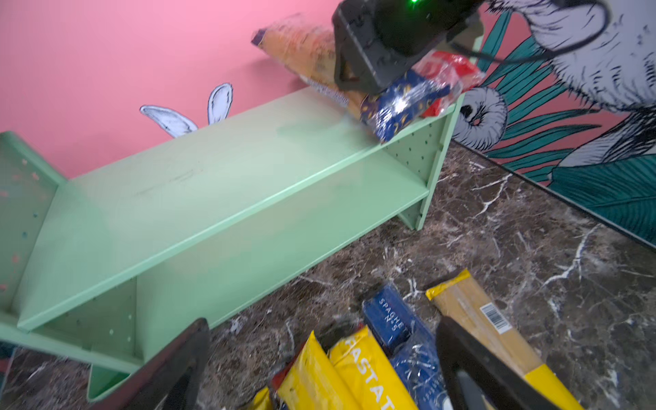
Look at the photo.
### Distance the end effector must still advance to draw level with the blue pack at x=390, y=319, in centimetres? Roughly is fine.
Approximately 18 cm.

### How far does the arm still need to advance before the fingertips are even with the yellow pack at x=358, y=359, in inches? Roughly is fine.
Approximately 5 in.

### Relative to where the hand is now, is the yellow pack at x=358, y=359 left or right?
Right.

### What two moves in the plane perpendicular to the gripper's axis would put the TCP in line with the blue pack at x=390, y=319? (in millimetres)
113 mm right / 238 mm down.

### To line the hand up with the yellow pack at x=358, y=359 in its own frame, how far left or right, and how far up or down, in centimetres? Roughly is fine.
5 cm right / 23 cm down.

